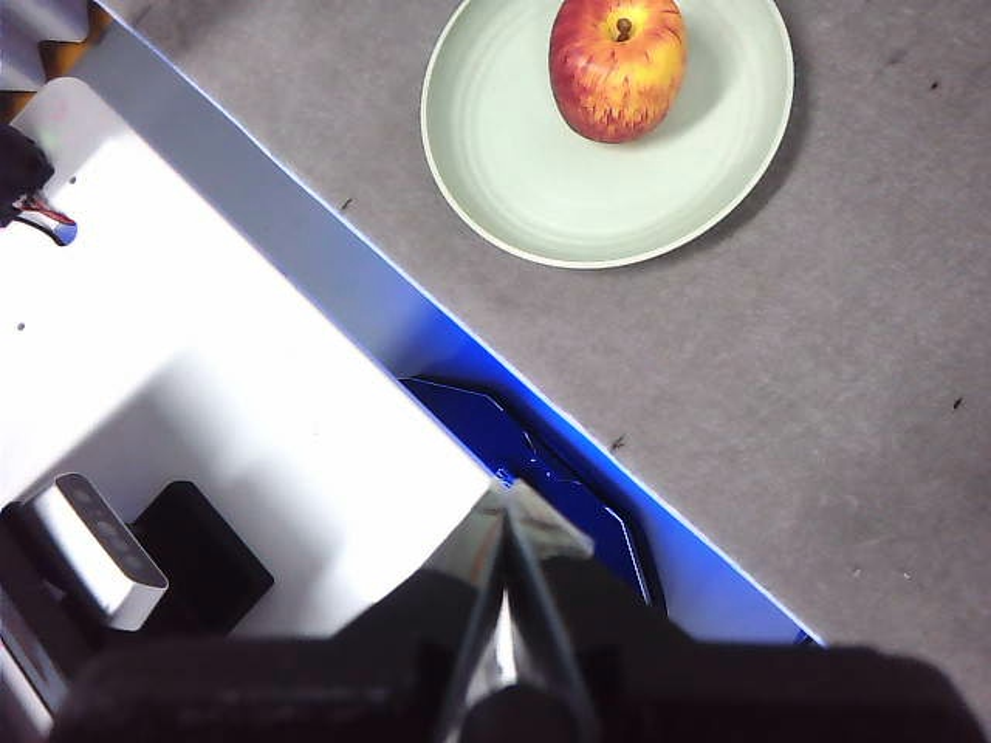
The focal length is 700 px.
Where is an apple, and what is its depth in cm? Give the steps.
Pixel: (618, 65)
Opposite edges: (548, 71), (685, 71)
Apparent size = 685 − 548 = 137 px
Actual size ≈ 6.7 cm
Distance = focal length × actual size / apparent size = 700 × 6.7 / 137 = 34.2 cm
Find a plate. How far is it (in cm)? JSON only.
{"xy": [511, 172], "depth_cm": 40.6}
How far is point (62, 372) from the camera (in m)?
0.447
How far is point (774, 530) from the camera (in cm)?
34.5
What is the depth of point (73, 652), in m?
0.309
